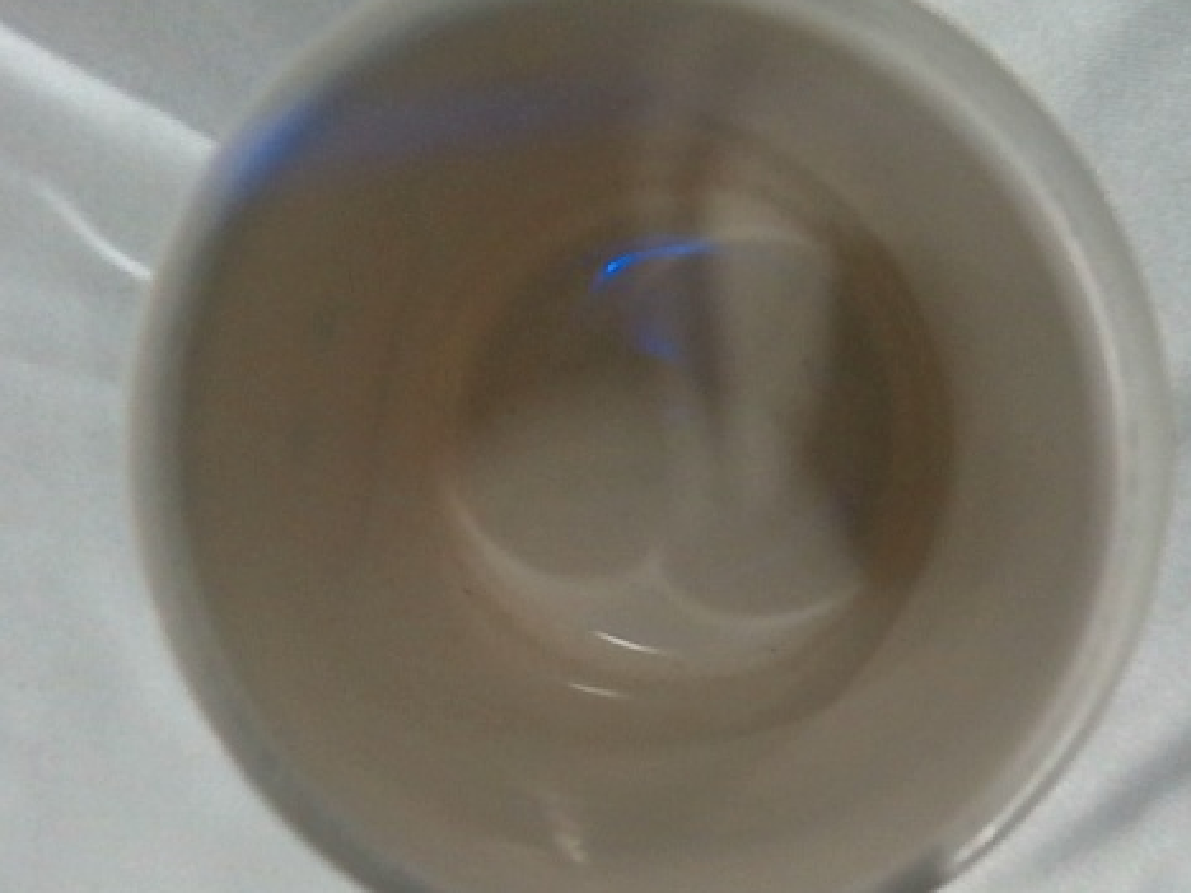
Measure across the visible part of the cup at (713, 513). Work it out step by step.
True span ≈ 18.3 cm
Edge pixels: (280, 80), (1016, 816)
Span in the image = √((1016 - 280)² + (816 - 80)²) = 1041 px
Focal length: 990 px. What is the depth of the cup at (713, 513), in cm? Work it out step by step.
Distance from the camera = focal length × true span / span in the image = 990 × 18.3 / 1041 = 17.4 cm
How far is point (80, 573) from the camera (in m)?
0.190
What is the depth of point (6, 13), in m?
0.172
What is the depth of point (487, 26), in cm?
15.2
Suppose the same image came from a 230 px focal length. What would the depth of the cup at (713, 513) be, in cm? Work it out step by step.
Distance from the camera = focal length × true span / span in the image = 230 × 18.3 / 1041 = 4.0 cm
